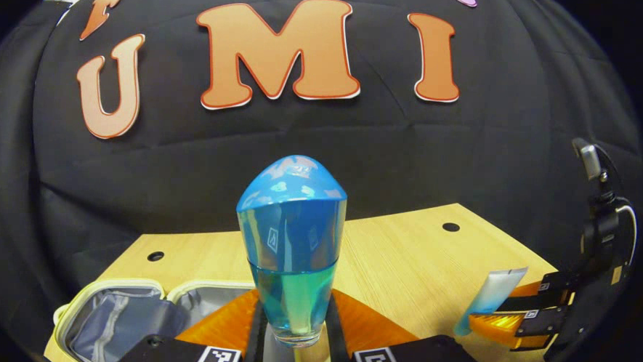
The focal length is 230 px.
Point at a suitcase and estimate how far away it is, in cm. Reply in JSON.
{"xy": [124, 318], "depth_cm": 28.5}
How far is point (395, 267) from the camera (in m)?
0.46
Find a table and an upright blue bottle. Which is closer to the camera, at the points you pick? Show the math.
Table: pixel (415, 249), depth ≈ 50.1 cm
Upright blue bottle: pixel (291, 249), depth ≈ 8.4 cm
Depths: 8.4 < 50.1
Closer to the camera: upright blue bottle
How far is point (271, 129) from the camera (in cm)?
53.7
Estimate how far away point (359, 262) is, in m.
0.50
